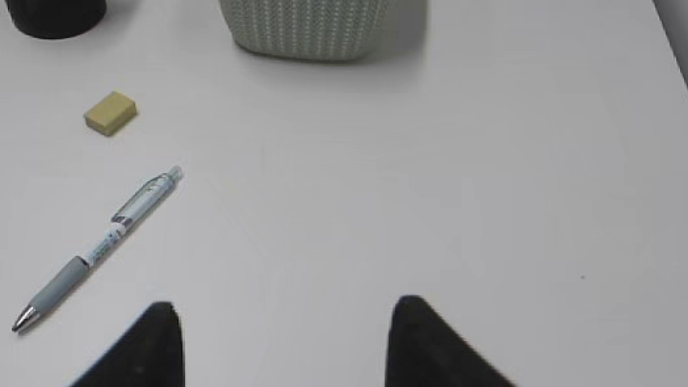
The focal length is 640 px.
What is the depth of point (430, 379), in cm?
9.3
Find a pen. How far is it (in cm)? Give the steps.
Location: (97, 249)
Opposite edges: (15, 332), (178, 167)
Apparent span = √((178 − 15)² + (332 − 167)²) = 232 px
Physical span ≈ 14.7 cm
Depth = focal length × physical span ÷ apparent span = 640 × 14.7 ÷ 232 = 40.6 cm
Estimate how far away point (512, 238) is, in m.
0.419
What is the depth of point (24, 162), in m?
0.450
